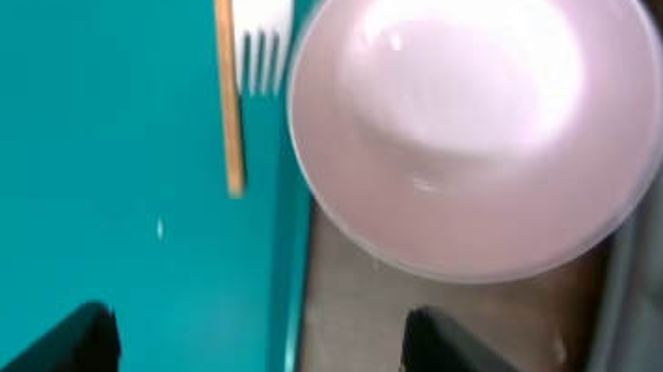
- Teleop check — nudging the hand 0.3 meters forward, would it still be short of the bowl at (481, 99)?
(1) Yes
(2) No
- (2) No
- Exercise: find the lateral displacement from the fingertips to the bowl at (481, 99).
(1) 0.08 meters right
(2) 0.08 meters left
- (1) 0.08 meters right
